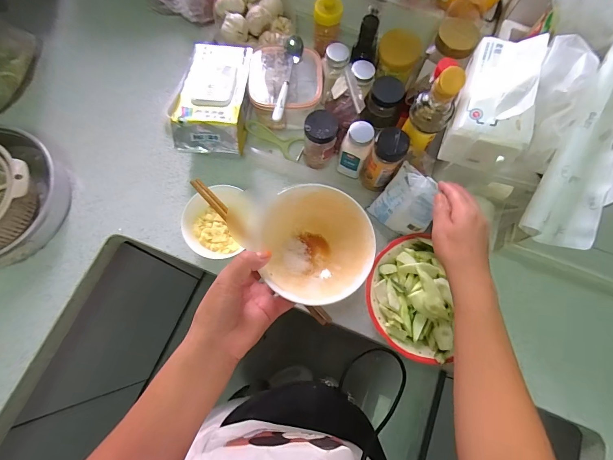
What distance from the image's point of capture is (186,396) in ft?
0.932

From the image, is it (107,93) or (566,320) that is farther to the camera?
(107,93)

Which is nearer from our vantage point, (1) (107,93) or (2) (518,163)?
(2) (518,163)

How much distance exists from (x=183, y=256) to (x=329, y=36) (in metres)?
0.493

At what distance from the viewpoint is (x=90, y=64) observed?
2.281 ft

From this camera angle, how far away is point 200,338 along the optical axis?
0.289 meters

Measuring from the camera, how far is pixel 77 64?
69.6 centimetres

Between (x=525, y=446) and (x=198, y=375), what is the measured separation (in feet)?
0.966

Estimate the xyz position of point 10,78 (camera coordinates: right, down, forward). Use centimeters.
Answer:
(-59.2, -30.3, 64.8)

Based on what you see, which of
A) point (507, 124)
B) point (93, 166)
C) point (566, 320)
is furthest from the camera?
point (93, 166)

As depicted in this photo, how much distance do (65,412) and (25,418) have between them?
0.220 ft

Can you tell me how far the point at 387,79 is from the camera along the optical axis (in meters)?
0.616

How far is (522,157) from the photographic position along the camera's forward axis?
1.456 feet

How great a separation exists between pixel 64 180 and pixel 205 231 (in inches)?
11.93

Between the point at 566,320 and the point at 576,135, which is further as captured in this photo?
the point at 566,320

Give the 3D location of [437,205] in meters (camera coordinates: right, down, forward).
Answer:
(0.169, -0.032, 0.416)

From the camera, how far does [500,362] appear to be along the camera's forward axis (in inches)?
12.56

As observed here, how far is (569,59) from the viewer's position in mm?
407

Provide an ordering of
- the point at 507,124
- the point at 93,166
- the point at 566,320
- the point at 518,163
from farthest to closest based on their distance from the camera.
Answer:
the point at 93,166 > the point at 566,320 > the point at 518,163 > the point at 507,124

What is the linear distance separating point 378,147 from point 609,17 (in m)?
0.325

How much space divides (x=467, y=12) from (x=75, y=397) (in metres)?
1.013

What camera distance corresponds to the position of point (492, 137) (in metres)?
0.408

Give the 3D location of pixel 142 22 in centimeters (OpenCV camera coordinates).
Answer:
(-36.2, -45.8, 71.6)
